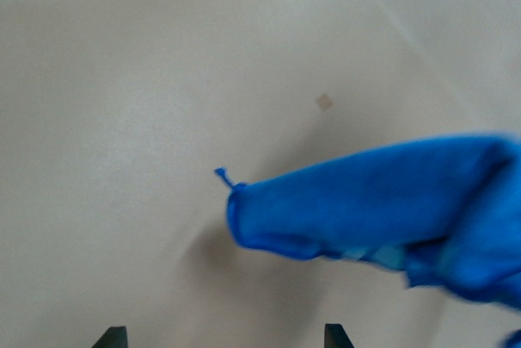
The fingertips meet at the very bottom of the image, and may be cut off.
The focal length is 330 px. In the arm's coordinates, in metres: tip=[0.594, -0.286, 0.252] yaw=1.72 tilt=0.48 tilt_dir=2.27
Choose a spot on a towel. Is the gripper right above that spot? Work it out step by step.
Towel: pixel (426, 208)
Where the gripper would land: (152, 290)
Gap right in the picture ≈ 0.134 m
Gap up in the picture ≈ 0.065 m
Picture right, in the arm's axes = (cos(yaw), sin(yaw)) = (cos(1.72), sin(1.72)) = (-0.149, 0.989)
Picture up, in the arm's axes = (-sin(yaw), cos(yaw)) = (-0.989, -0.149)
Move = gap right * picture right + gap up * picture up = 0.134 * (-0.149, 0.989) + 0.065 * (-0.989, -0.149) = (-0.084, 0.123) m
New position = tip + move = (0.594, -0.286) + (-0.084, 0.123) = (0.510, -0.163) m
Distance to move = sqrt((-0.084)^2 + 0.123^2) = 0.149 m
Lined up (within 0.02 m)? 0.149 >= 0.02, so no
